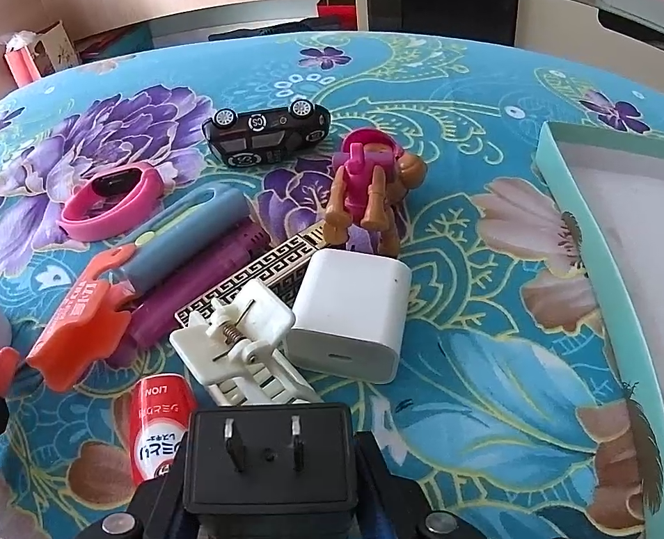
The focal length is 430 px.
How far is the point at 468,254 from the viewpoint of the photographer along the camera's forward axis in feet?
0.649

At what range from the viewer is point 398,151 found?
202 millimetres

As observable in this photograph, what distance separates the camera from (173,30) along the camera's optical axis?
4.858 feet

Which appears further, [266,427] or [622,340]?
[622,340]

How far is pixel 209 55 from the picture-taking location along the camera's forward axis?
366 mm

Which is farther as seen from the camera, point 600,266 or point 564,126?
point 564,126

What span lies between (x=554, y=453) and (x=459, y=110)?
22.7cm

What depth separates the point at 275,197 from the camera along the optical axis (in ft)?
0.754

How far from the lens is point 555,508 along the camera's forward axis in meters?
0.119

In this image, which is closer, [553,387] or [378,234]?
[553,387]

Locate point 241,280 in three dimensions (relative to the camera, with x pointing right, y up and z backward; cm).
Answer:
(-3.6, -0.4, -16.9)

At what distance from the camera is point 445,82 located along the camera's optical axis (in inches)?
11.76

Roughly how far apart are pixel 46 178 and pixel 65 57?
1.252 metres

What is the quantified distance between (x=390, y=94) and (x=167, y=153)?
0.527 feet

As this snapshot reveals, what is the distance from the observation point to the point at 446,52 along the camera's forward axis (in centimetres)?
33.2

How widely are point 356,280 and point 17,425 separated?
162 millimetres

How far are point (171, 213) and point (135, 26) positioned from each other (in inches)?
65.24

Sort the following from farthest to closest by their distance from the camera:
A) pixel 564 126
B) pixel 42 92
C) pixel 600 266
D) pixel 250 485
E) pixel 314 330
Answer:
pixel 42 92
pixel 564 126
pixel 600 266
pixel 314 330
pixel 250 485

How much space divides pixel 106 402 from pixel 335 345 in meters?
0.098

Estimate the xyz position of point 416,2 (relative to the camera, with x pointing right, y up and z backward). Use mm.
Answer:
(263, 768, -1034)

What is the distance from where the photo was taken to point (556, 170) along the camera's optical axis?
0.206 metres

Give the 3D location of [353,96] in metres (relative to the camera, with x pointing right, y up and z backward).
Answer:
(0.018, 0.124, -0.289)

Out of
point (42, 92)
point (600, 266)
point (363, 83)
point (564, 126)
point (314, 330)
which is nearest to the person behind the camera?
point (314, 330)
